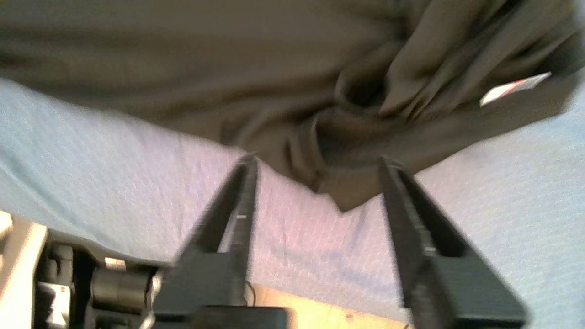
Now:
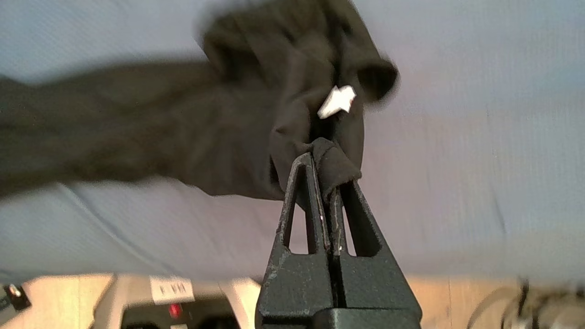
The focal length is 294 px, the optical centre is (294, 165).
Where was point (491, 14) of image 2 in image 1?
out of view
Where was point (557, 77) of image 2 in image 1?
out of view
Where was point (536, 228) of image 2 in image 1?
out of view
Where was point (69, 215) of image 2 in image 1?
out of view
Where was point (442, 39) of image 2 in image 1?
out of view
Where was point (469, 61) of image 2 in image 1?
out of view
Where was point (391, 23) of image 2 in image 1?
out of view
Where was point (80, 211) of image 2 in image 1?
out of view
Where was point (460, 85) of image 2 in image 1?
out of view
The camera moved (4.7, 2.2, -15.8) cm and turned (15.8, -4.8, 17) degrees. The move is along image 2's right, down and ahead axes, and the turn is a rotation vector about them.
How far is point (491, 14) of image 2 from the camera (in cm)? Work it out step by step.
In image 1: out of view, so can't triangulate
Estimated depth ≈ 37.4 cm
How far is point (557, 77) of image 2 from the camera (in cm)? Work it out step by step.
In image 1: out of view, so can't triangulate
Estimated depth ≈ 35.6 cm
